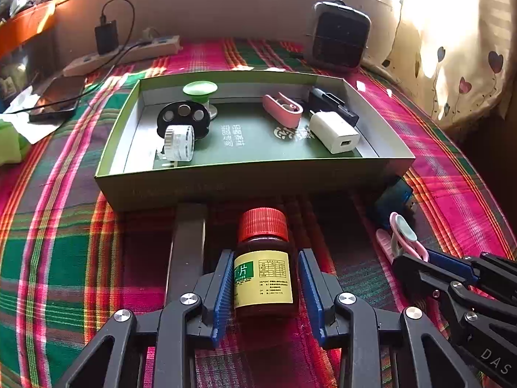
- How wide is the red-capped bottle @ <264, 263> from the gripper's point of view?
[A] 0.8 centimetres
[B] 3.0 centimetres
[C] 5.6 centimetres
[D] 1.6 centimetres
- B
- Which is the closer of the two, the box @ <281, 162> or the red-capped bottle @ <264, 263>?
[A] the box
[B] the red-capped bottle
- B
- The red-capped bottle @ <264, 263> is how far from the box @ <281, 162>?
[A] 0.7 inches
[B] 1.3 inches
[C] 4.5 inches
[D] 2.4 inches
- D
